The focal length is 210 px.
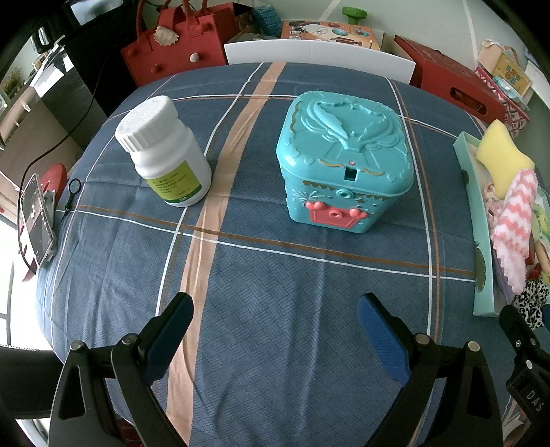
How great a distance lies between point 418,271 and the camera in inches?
5.96

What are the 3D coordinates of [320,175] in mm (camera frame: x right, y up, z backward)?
(24, 31, -103)

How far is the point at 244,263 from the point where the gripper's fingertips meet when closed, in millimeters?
47

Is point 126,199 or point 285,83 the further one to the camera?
point 285,83

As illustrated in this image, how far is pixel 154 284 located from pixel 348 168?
18.0 cm

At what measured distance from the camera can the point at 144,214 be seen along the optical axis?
197 millimetres

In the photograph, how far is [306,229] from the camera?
0.573ft

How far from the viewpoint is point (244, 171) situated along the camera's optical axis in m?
0.202

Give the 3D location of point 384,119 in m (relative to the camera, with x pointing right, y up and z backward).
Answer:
(0.069, 0.074, -0.105)

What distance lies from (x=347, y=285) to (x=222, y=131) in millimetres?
215

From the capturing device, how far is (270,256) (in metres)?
0.169

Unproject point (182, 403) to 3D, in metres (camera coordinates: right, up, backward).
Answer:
(-0.079, -0.143, -0.126)

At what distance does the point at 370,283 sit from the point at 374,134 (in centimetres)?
11.1

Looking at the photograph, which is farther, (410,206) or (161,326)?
(410,206)

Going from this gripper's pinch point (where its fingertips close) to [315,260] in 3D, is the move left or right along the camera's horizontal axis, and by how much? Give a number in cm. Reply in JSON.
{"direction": "right", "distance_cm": 3.3}

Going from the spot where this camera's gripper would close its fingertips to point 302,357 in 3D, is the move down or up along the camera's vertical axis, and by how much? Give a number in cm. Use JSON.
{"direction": "down", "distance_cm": 5.5}

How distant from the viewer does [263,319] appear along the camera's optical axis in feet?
0.497

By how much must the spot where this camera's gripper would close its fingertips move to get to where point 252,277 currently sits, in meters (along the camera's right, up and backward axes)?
(-0.017, 0.003, -0.034)

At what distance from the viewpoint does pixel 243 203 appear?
0.621 feet

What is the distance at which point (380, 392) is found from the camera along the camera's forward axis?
118 mm

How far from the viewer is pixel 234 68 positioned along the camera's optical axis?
299 mm

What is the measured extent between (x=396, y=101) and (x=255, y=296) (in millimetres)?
334

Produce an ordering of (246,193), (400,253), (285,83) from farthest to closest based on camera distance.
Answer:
(285,83)
(246,193)
(400,253)

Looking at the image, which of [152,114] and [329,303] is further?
[329,303]

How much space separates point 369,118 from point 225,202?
0.461ft

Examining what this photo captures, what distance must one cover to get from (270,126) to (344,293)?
0.194m

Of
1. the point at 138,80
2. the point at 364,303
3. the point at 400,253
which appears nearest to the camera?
the point at 364,303
